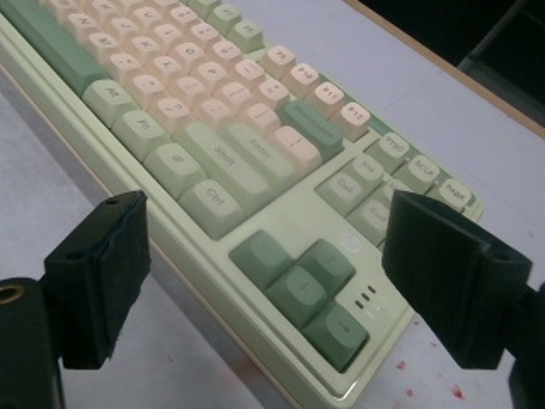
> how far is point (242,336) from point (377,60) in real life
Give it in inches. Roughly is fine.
~12 in.
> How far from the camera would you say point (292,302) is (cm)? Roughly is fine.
~13 cm.
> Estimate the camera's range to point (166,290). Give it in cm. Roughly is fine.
~14 cm.
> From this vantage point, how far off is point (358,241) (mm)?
~166 mm.
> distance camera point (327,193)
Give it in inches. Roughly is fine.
~7 in.
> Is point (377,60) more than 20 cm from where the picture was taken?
Yes.
